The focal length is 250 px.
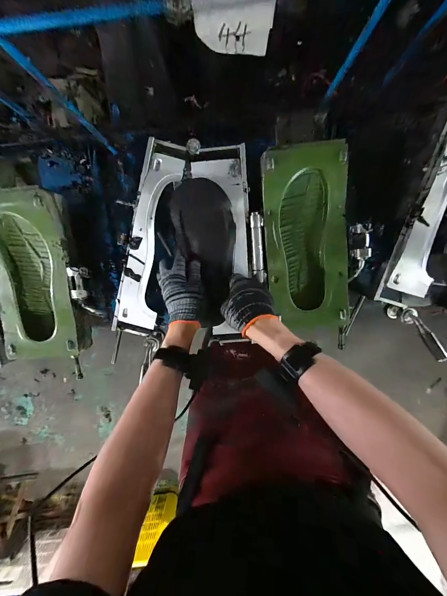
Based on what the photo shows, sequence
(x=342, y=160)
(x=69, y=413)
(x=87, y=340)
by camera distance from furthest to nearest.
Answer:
(x=69, y=413) > (x=87, y=340) > (x=342, y=160)

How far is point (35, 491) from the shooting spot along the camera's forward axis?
1.64 metres

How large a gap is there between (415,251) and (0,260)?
0.89 metres

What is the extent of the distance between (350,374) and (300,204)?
36.9 centimetres

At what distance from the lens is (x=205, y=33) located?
0.34m

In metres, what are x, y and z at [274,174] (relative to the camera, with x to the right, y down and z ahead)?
(0.101, -0.246, 0.489)

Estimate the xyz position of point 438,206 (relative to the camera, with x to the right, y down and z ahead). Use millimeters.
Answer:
(423, -181, 486)

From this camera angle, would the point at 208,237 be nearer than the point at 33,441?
Yes

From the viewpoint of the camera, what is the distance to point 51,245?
0.54 metres

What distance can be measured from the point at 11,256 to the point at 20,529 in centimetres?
204.6

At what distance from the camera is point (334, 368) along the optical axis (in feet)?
1.11

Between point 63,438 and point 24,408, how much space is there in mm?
324

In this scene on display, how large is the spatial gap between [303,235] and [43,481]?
2.25 metres

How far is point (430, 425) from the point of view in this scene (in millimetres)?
1561

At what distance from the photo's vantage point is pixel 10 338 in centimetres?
58.2

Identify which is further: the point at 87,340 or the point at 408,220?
the point at 87,340

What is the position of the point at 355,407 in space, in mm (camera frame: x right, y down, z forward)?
(168, 140, 314)

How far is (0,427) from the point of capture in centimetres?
168.0

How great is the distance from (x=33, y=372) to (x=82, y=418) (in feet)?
1.38

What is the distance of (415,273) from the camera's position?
510mm

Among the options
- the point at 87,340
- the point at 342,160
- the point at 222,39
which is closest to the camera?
the point at 222,39

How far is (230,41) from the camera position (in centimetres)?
34.7
